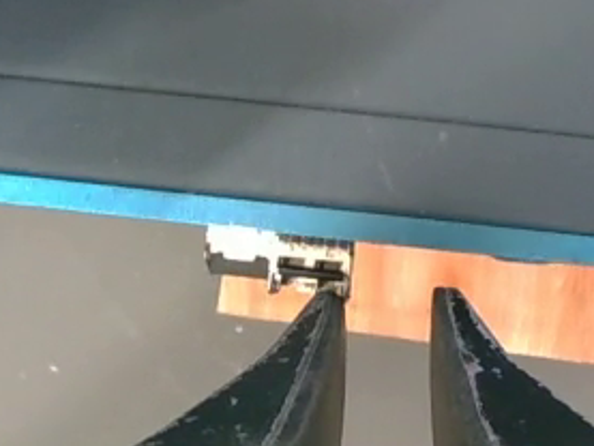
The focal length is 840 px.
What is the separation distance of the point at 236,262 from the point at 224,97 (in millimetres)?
33

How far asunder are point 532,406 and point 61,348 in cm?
37.7

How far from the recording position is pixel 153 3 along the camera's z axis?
0.458 ft

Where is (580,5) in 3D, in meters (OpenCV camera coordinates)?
(0.046, -0.036, 0.132)

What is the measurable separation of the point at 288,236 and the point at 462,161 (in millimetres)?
32

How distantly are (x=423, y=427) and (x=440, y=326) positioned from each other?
1.009 feet

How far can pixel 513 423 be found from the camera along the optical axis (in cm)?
8.9

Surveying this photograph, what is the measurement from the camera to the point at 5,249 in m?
0.448

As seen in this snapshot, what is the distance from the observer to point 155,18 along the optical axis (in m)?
0.139

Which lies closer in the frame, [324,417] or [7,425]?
[324,417]

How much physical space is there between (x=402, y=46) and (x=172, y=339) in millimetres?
323

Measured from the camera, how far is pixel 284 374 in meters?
0.105

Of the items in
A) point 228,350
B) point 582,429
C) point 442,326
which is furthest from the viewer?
point 228,350

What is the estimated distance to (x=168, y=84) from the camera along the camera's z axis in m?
0.139

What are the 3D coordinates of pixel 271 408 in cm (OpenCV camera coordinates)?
(-0.3, 2.0, 9.4)

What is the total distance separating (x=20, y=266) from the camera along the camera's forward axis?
1.465ft

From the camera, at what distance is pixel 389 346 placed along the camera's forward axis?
0.426m

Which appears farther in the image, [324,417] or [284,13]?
[284,13]

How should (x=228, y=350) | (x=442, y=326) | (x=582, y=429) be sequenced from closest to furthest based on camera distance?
(x=582, y=429) < (x=442, y=326) < (x=228, y=350)

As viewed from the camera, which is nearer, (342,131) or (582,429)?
(582,429)

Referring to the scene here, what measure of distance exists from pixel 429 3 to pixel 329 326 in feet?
0.180

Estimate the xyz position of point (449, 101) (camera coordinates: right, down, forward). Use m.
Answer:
(0.025, -0.020, 0.134)

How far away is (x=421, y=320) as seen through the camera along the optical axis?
1.380ft
